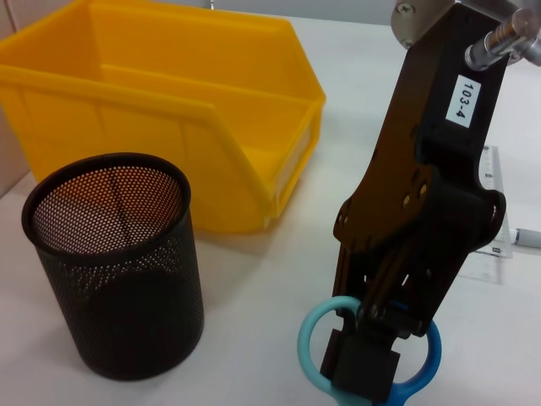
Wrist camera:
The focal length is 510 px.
(1) Distance, the surface at <126, 116> to the yellow bin @ <169, 109>?
Solution: Somewhere around 1.4 in.
(2) Need depth of the yellow bin @ <169, 109> from the camera.
Solution: I'd estimate 12.4 in.
(3) How much farther from the camera is the surface at <531, 146> than the surface at <159, 122>?
Solution: Approximately 6.0 in.
